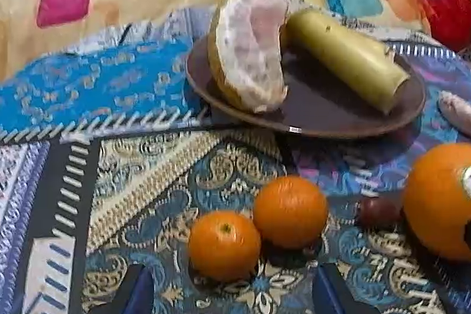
Tell me how far into the scene the plate sits, measured from the camera. Answer: ~259 millimetres
How wide must the gripper open to fit around the small orange at pixel [290, 208]? Answer: ~36 millimetres
Roughly how far is the plate at pixel [319, 107] from the small orange at pixel [290, 208] in the actual scene? Answer: ~118 millimetres
Depth reading at the small orange at pixel [290, 208]? Answer: ~168 millimetres
